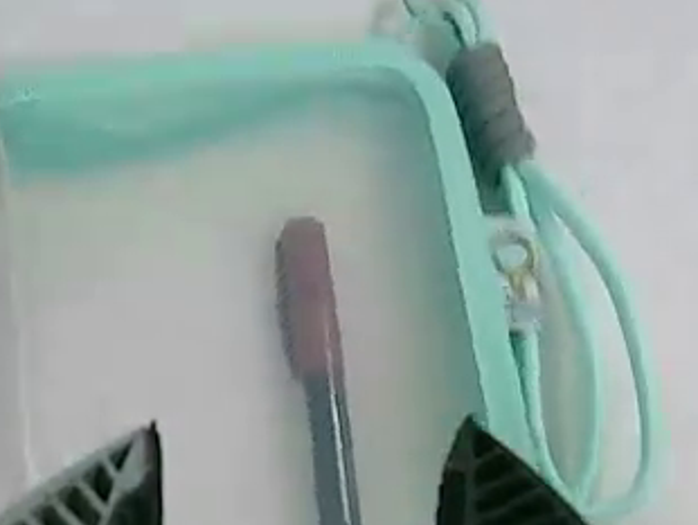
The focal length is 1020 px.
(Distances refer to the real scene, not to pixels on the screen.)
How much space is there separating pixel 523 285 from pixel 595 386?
0.03 m

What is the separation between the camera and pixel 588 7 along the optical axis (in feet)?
0.94

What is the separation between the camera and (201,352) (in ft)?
0.86

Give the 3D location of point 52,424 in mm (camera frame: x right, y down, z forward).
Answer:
(-73, 40, 246)

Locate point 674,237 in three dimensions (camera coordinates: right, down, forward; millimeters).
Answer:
(81, -6, 275)

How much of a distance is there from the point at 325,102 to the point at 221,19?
0.118ft

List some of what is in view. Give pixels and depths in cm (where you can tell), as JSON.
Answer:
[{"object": "pouch", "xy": [221, 109], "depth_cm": 27.1}, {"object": "mint cord", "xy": [588, 345]}, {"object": "dark reddish pen", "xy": [325, 449], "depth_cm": 26.0}]

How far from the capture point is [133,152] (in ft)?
0.88

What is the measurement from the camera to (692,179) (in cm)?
27.8

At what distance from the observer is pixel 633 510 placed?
26.3 cm

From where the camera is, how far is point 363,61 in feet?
0.90

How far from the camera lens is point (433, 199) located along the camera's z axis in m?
0.28

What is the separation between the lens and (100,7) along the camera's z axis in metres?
0.27

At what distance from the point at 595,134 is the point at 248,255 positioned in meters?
0.10

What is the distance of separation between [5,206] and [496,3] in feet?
0.46
